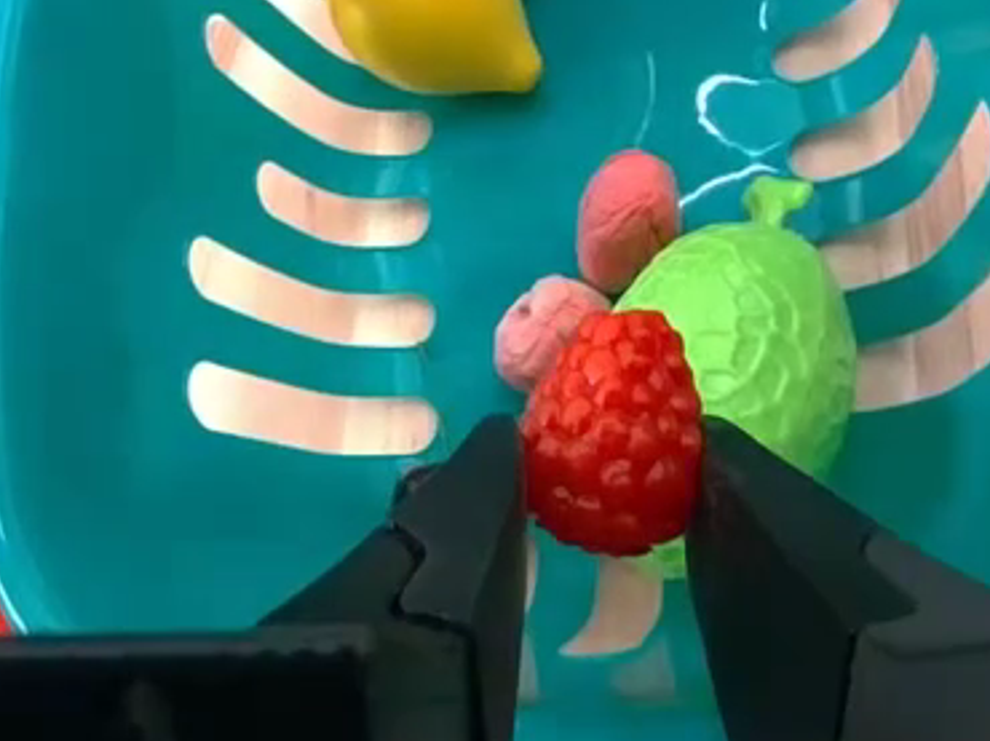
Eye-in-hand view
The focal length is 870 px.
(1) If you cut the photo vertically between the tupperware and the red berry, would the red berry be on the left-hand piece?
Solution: No.
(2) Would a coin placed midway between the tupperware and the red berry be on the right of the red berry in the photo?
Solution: No.
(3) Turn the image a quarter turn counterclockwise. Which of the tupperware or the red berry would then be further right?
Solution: The red berry.
